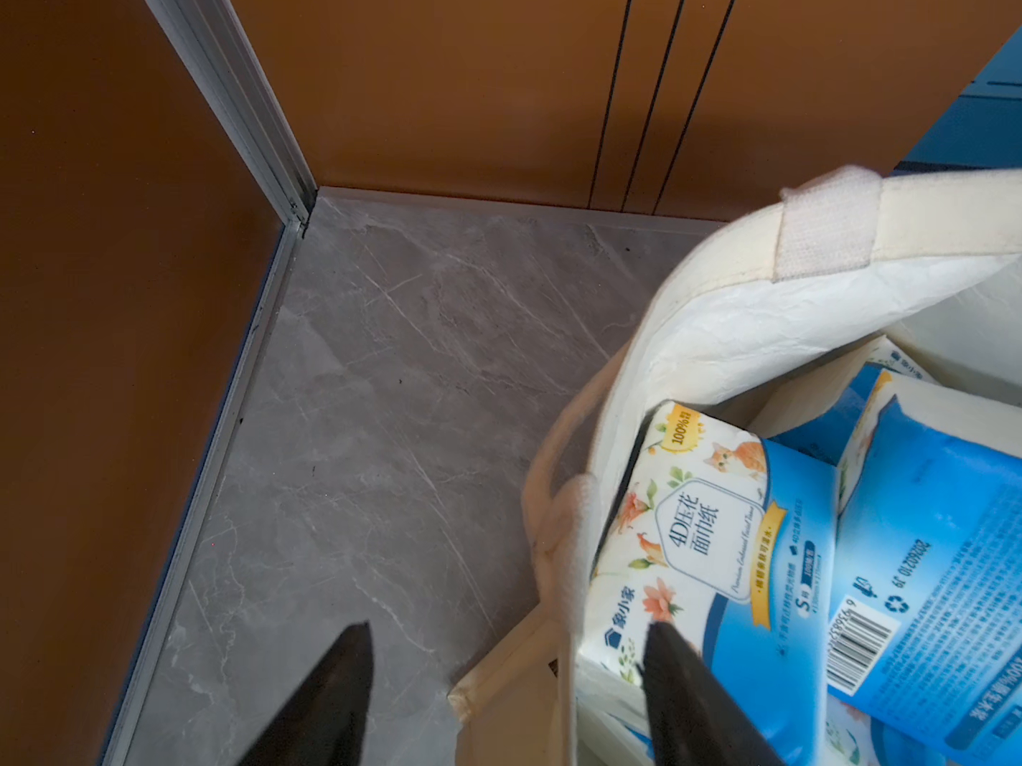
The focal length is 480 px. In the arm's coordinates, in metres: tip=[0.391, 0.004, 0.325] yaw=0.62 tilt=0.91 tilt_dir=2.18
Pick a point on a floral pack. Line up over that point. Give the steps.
Floral pack: at (715, 556)
Spot straight below the gripper: (510, 627)
Error right in the picture ~ 0.086 m
Error up in the picture ~ 0.027 m
Picture right, in the arm's axes = (cos(yaw), sin(yaw)) = (cos(0.62), sin(0.62)) = (0.814, 0.581)
Picture up, in the arm's axes = (-sin(yaw), cos(yaw)) = (-0.581, 0.814)
Move = error right * picture right + error up * picture up = 0.086 * (0.814, 0.581) + 0.027 * (-0.581, 0.814) = (0.054, 0.072) m
Target = tip + move = (0.391, 0.004) + (0.054, 0.072) = (0.445, 0.076) m
Length of the move = sqrt(0.054**2 + 0.072**2) = 0.090 m
Lined up before the move (within 0.02 m)? 0.090 >= 0.02, so no
